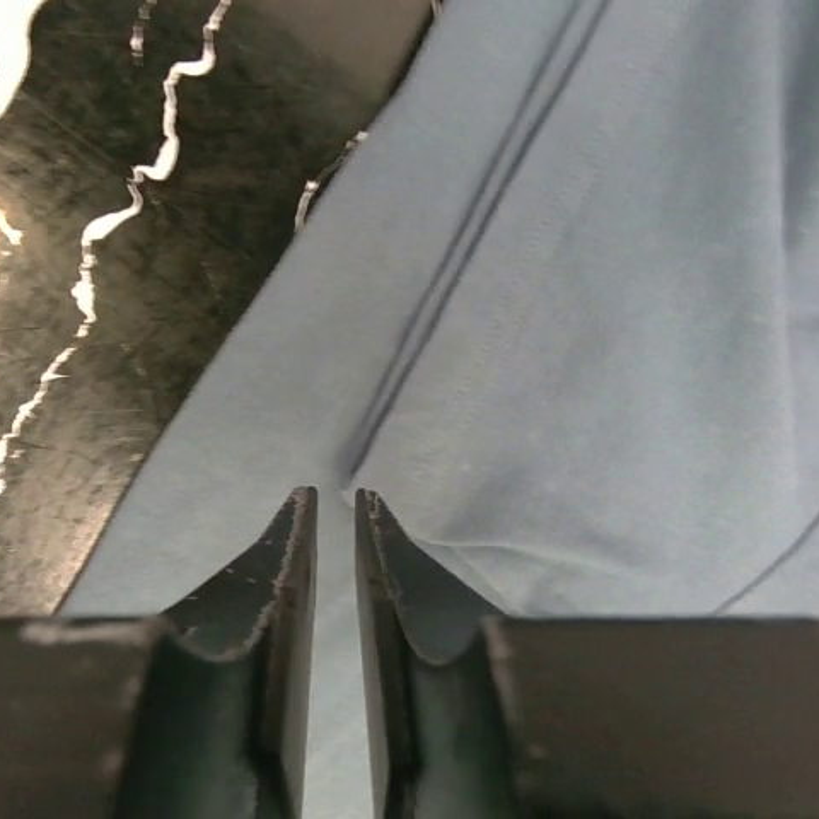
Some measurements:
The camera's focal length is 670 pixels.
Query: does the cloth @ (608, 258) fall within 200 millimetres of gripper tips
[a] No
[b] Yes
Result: [b] Yes
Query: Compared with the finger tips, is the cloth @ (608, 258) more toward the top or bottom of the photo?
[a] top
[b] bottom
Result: [a] top
